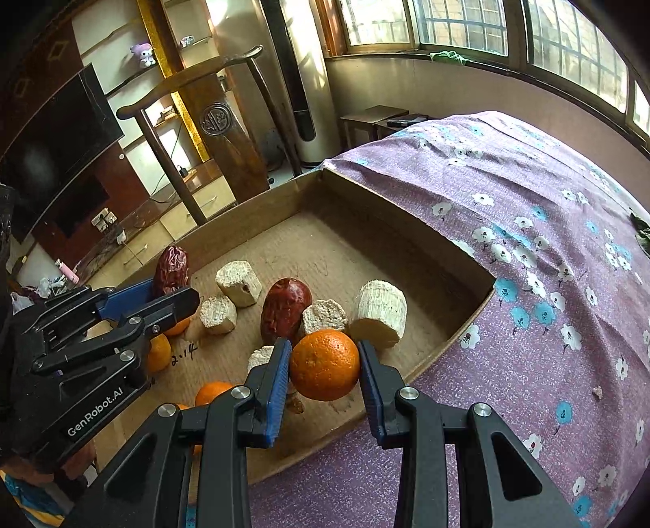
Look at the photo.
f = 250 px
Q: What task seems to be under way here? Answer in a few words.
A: Grippers picking up or sorting food items
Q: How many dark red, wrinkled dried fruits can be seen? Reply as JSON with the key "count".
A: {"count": 2}
Q: how much farther is the spot at pixel (458, 223) compared to the shallow cardboard tray located at (426, 318)
Answer in a sentence.
A: The front-to-back separation from the shallow cardboard tray located at (426, 318) back to the spot at pixel (458, 223) is 43 mm.
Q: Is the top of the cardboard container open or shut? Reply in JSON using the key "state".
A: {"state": "open"}
Q: the depth at the spot at pixel (529, 325)? Tell me briefly.
A: The spot at pixel (529, 325) sits 138 mm from the camera.
Q: How far back from the lens is the orange located at (325, 363)? Answer in a sentence.
A: The camera sees the orange located at (325, 363) at a depth of 101 mm.
Q: So how far is the shallow cardboard tray located at (426, 318) from the orange located at (325, 363)? Answer in a sentence.
A: The actual distance between the shallow cardboard tray located at (426, 318) and the orange located at (325, 363) is close to 94 mm.
